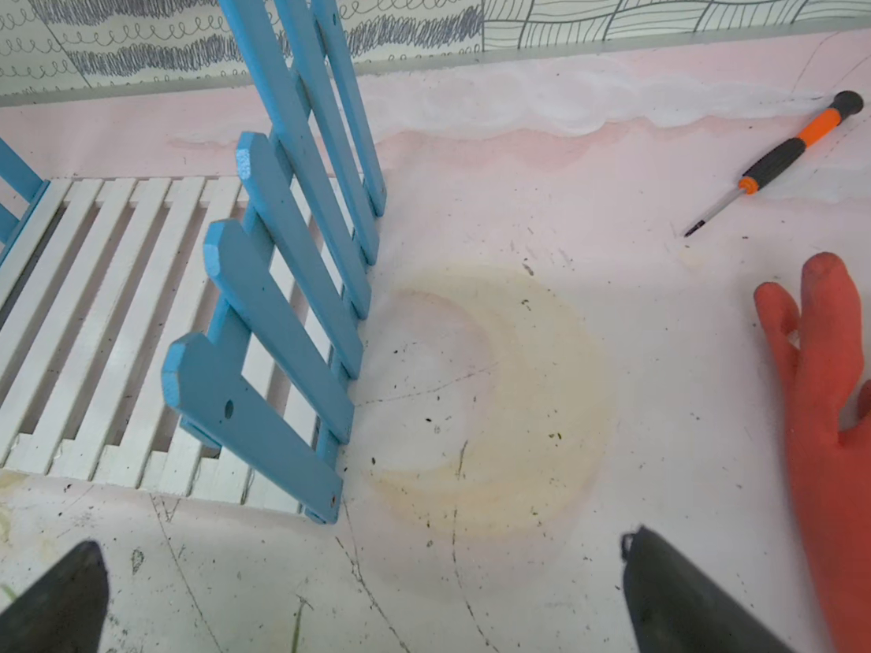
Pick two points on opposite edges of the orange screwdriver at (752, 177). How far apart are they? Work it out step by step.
Actual size: about 13.7 cm
Endpoints: (683, 233), (858, 94)
Size in the image = sqrt((858 - 683)^2 + (233 - 94)^2) = 223 px
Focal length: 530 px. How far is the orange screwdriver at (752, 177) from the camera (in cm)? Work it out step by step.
Depth = focal length * actual size / size in the image = 530 * 13.7 / 223 = 32.6 cm
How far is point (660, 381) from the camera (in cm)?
27.7
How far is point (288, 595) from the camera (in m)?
0.26
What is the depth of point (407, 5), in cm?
44.0
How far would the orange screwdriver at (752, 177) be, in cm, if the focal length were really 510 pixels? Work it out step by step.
Depth = focal length * actual size / size in the image = 510 * 13.7 / 223 = 31.3 cm
